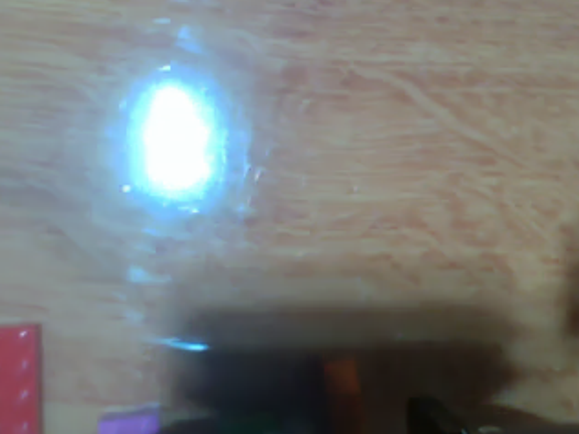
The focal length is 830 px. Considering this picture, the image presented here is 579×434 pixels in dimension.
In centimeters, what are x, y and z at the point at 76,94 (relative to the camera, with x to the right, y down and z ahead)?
(-5.9, -3.4, 22.6)

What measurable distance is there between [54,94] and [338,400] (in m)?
0.116

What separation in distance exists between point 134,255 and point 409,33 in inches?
3.89

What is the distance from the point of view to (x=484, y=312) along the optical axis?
239 millimetres

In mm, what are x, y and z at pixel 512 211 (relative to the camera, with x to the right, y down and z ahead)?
(63, -1, 240)

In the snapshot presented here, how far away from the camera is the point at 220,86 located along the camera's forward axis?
231mm

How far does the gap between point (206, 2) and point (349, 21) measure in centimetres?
4.0

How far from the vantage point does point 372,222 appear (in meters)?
0.235

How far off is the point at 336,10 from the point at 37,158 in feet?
0.304

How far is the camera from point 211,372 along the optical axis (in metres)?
0.229

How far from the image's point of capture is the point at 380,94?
0.775ft

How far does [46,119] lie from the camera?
225mm

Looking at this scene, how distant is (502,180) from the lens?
0.240m

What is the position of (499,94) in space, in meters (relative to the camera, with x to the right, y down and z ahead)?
(0.059, -0.034, 0.241)

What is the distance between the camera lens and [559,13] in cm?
24.3

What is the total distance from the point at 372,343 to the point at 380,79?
0.243 ft

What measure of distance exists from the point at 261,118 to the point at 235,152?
0.040 feet

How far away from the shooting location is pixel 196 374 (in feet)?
0.748
